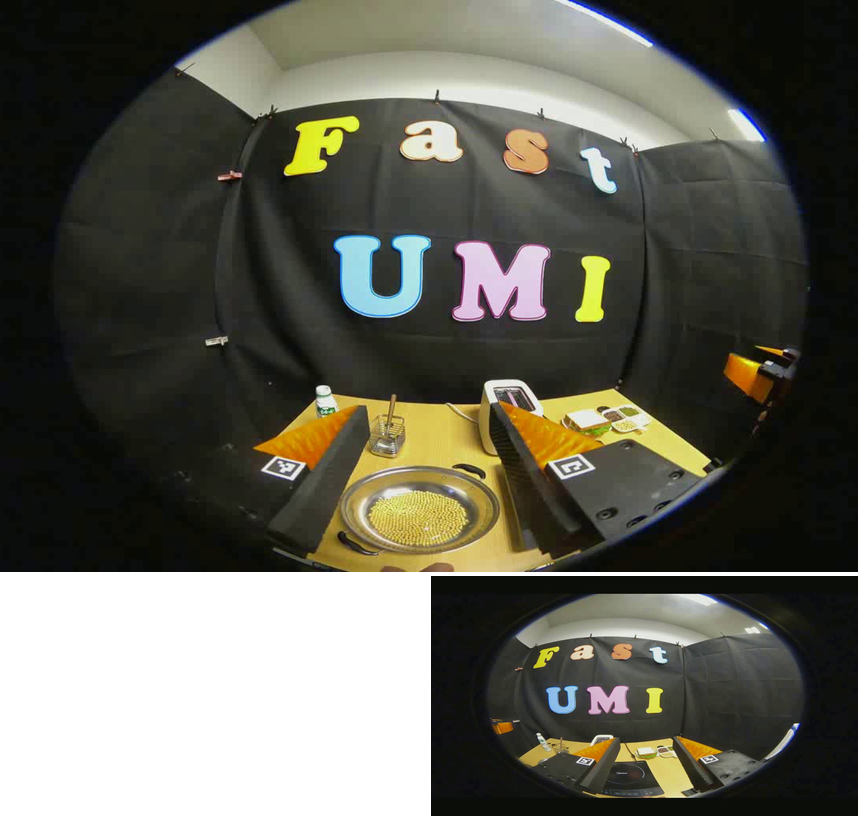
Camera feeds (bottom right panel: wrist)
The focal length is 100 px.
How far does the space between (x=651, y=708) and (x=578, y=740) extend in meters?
0.761

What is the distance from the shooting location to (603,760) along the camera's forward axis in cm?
7.5

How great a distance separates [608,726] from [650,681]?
1.839ft

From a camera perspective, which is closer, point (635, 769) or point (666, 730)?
point (635, 769)

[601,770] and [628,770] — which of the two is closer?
[601,770]

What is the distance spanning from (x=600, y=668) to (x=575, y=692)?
1.016 ft

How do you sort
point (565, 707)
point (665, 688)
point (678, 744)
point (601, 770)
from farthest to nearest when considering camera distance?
point (665, 688) → point (565, 707) → point (678, 744) → point (601, 770)

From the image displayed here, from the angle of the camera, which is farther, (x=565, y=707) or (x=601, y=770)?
(x=565, y=707)

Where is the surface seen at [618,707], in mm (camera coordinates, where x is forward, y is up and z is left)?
(791, -34, 206)

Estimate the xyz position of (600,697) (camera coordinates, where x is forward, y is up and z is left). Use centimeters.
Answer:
(73.8, 5.8, 34.9)

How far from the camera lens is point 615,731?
0.786m

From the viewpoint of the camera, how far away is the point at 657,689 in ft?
2.913

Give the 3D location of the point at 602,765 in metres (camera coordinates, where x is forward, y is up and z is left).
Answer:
(0.068, -0.063, 0.039)

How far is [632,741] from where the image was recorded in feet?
2.745

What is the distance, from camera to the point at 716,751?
7.6 centimetres

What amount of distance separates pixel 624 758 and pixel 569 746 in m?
0.518

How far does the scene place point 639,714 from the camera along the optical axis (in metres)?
0.847

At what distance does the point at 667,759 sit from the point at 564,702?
91.1cm

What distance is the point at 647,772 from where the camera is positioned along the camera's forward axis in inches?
14.66

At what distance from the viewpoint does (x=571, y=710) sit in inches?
26.11

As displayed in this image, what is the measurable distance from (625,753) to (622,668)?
2.439ft

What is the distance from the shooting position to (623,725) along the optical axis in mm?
805

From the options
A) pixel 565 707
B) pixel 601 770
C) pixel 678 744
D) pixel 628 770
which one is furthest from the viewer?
pixel 565 707
